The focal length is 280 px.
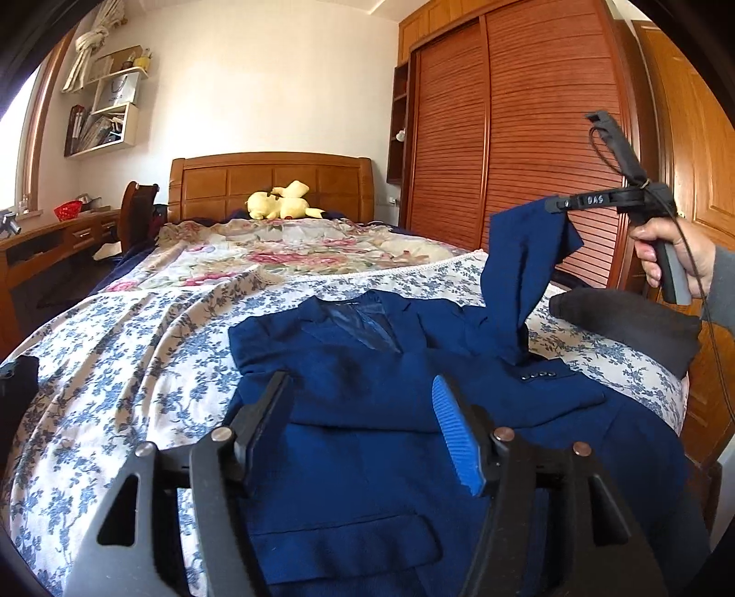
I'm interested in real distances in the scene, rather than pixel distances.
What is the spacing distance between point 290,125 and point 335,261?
1.36m

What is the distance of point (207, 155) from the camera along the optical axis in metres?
1.49

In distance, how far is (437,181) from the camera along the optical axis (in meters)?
1.46

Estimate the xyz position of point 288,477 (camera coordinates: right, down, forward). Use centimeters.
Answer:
(-6.1, 13.6, 18.7)

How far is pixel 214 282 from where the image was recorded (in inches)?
26.78

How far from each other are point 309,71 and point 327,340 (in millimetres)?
2084

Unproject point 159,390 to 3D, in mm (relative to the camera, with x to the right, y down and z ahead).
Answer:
(-257, 105, 272)

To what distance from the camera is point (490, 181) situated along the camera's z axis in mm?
1086

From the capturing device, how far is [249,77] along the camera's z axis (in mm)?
1360

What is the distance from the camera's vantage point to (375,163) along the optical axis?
1.99 m

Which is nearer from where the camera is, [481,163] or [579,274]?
[579,274]

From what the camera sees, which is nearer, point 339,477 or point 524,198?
point 339,477

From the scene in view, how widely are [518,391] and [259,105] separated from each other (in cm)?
211.7

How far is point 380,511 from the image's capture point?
16.2cm

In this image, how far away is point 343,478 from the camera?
0.636ft

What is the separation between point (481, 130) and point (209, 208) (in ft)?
5.33

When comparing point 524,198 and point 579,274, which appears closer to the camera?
point 579,274

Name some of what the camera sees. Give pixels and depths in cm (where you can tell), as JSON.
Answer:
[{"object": "dark folded garment", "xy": [629, 321]}, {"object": "navy blue blazer", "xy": [367, 404], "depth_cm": 28.6}, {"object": "bed", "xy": [115, 345]}, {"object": "sleeve", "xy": [519, 276]}, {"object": "wooden headboard", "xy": [271, 183], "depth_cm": 166.7}, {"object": "yellow plush toy", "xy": [283, 206], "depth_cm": 157.9}]
